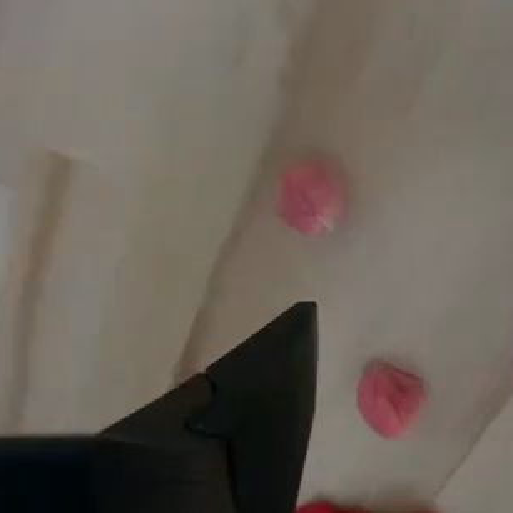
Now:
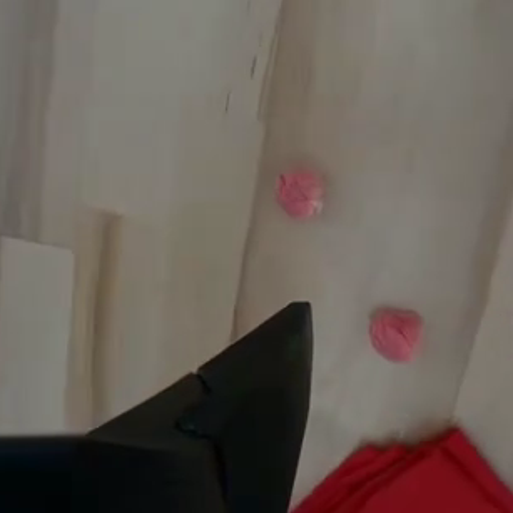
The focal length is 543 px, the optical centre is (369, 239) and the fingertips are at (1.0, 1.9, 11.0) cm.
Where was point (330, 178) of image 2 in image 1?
[352, 191]
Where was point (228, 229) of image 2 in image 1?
[206, 221]
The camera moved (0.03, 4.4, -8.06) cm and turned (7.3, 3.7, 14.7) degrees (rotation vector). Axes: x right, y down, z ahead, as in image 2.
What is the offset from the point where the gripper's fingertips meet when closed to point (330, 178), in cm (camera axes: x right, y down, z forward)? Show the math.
In image 1: (352, 191)
Lens distortion: small
With the camera's turn undone = (352, 191) rotated by (-7.3, -3.7, -14.7) degrees = (314, 270)
Parallax in y = 270 - 178 = 92 px
Pixels from centre = 270 - 239 = 31 px
Depth = (focal length × move down - pixels from centre × move ahead) / parallax = (543 × 4.4 - 31 × (-8.06)) / 92 = (2389.2 - (-249.86)) / 92 = 2639.06 / 92 = 28.7 cm
Right of the camera = (x - centre x) × depth / focal length = (330 - 369) × 28.7 / 543 = -2.1 cm
Down from the camera = (y - centre y) × depth / focal length = (178 - 239) × 28.7 / 543 = -3.2 cm
Offset = (right, down, depth) - fingertips = (-2.1, -3.2, 28.7) - (1.0, 1.9, 11.0) = (-3.1, -5.1, 17.7) cm
Between the fingers? no
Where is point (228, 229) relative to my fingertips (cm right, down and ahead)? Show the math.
In image 1: (206, 221)
Lens distortion: small
With the camera's turn undone = (206, 221) rotated by (-7.3, -3.7, -14.7) degrees = (175, 338)
Parallax in y = 338 - 229 = 109 px
Pixels from centre = 338 - 239 = 99 px
Depth = (focal length × move down - pixels from centre × move ahead) / parallax = (543 × 4.4 - 99 × (-8.06)) / 109 = (2389.2 - (-797.94)) / 109 = 3187.14 / 109 = 29.2 cm
Right of the camera = (x - centre x) × depth / focal length = (228 - 369) × 29.2 / 543 = -7.6 cm
Down from the camera = (y - centre y) × depth / focal length = (229 - 239) × 29.2 / 543 = -0.5 cm
Offset = (right, down, depth) - fingertips = (-7.6, -0.5, 29.2) - (1.0, 1.9, 11.0) = (-8.6, -2.4, 18.2) cm
Between the fingers? no
